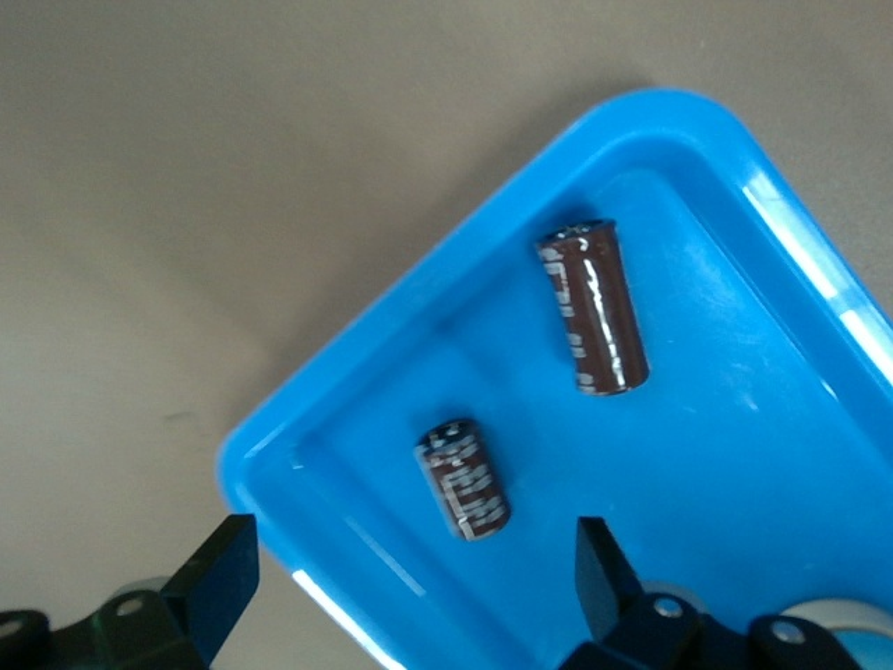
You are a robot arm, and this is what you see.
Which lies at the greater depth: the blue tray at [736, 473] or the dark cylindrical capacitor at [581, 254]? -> the blue tray
